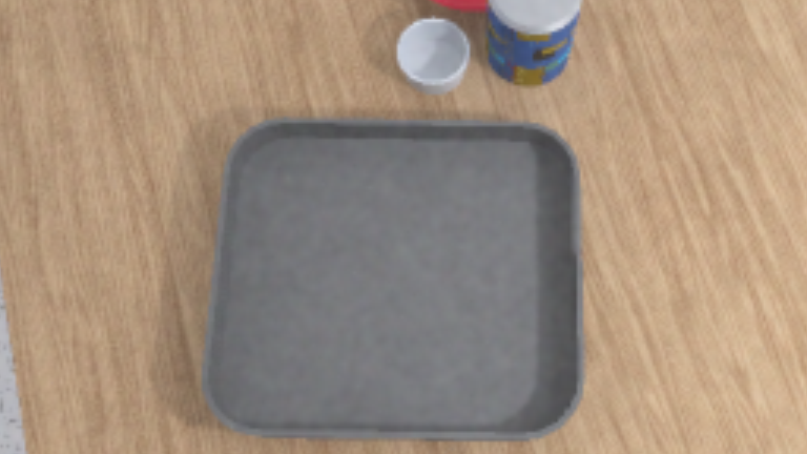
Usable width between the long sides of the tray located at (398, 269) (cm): 24.0
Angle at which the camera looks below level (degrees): 75
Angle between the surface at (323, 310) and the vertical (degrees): 90
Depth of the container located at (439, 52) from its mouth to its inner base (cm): 2.9
